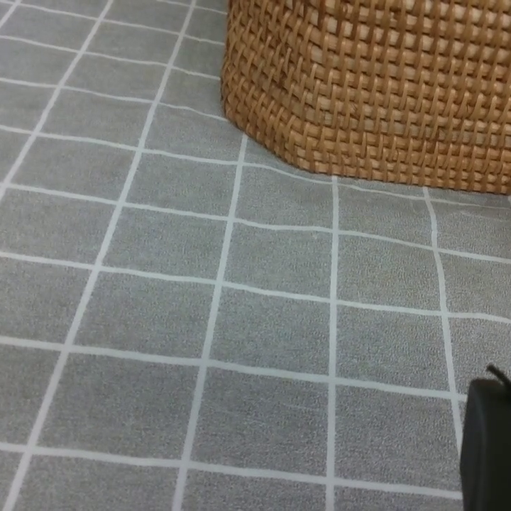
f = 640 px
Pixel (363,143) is 2 cm above the table.
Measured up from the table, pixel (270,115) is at 2 cm.
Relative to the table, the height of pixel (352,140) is 2 cm.
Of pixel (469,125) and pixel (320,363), pixel (320,363) is lower.
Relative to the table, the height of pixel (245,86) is 3 cm.
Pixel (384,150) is 2 cm above the table.
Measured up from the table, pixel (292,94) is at 4 cm.
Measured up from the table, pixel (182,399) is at 0 cm.
